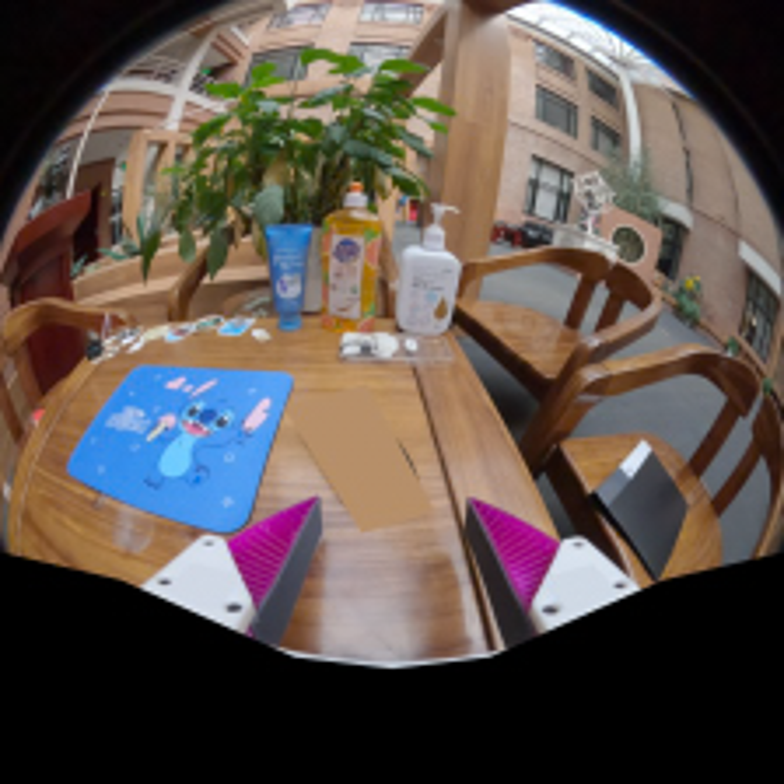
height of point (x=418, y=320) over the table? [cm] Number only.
2.7
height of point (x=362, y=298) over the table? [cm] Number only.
5.8
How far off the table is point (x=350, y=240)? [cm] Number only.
14.1
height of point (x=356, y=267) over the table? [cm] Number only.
10.3
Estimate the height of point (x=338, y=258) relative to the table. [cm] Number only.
11.4
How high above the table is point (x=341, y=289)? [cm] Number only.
7.0
